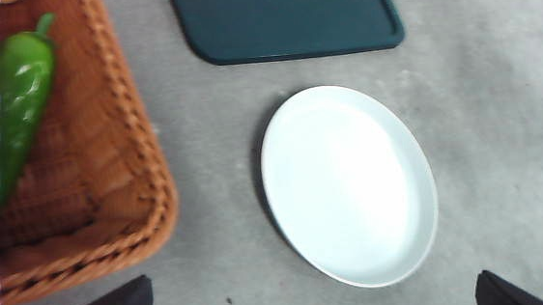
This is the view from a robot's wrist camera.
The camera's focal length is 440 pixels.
[request] Viewed in portrait after an anticlockwise quarter-turn, does the brown wicker basket at column 91, row 208 lie toward the top or bottom? Answer in JSON.
[reply] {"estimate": "bottom"}
[request] Which way, left or right, should you tell someone standing behind the camera and facing the same way to turn so the brown wicker basket at column 91, row 208 is straight ahead? Answer in JSON.
[reply] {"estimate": "left"}
